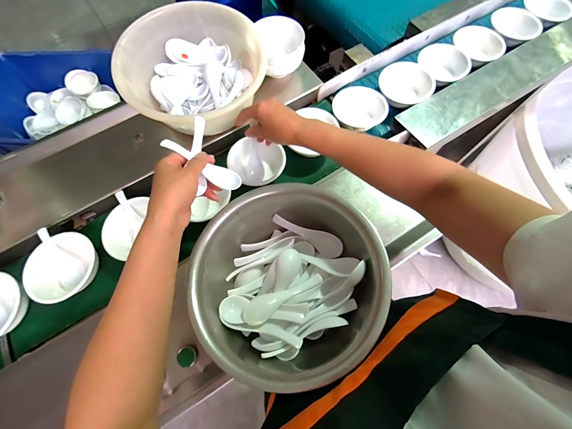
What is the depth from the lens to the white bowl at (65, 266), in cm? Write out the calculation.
Opposite edges: (23, 267), (98, 266)
Physical span across the view: about 13.0 cm
Apparent span = sqrt((98 - 23)^2 + (267 - 266)^2) = 75 px
Focal length: about 250 px
Depth = focal length * physical span / apparent span = 250 * 13.0 / 75 = 43.3 cm
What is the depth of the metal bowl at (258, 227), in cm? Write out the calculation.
Opposite edges: (289, 183), (289, 393)
Physical span across the view: about 29.3 cm
Apparent span = 393 - 183 = 210 px
Depth = focal length * physical span / apparent span = 250 * 29.3 / 210 = 34.9 cm
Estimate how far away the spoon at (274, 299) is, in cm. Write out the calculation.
Opposite edges: (246, 323), (317, 274)
Physical span across the view: about 12.1 cm
Apparent span = sqrt((317 - 246)^2 + (323 - 274)^2) = 86 px
Depth = focal length * physical span / apparent span = 250 * 12.1 / 86 = 35.2 cm
